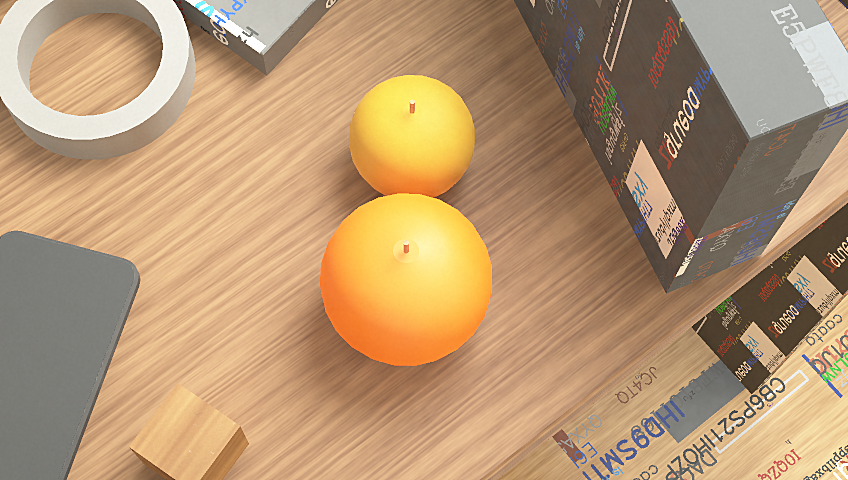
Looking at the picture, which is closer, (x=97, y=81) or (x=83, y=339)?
(x=83, y=339)

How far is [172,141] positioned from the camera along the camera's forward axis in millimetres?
703

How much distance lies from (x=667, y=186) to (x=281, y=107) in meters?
0.218

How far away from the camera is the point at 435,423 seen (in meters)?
0.648

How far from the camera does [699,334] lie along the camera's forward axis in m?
1.481

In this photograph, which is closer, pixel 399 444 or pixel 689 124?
pixel 689 124

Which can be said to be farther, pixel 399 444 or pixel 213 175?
pixel 213 175

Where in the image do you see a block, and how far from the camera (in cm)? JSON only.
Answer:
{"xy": [189, 439], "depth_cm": 60.7}

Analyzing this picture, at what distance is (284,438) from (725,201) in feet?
0.785

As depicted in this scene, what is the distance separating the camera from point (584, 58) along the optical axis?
0.658m

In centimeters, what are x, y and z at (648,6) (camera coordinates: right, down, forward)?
(9.4, -9.8, 55.5)

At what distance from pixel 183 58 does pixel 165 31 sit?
0.063 feet

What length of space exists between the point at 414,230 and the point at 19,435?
21.5 centimetres

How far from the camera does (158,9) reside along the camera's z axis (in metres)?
0.705

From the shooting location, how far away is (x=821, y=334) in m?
1.486

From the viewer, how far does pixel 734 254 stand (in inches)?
25.93

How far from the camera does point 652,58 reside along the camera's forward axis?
0.572 meters

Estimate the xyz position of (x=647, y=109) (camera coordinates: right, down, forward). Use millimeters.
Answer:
(101, -59, 601)
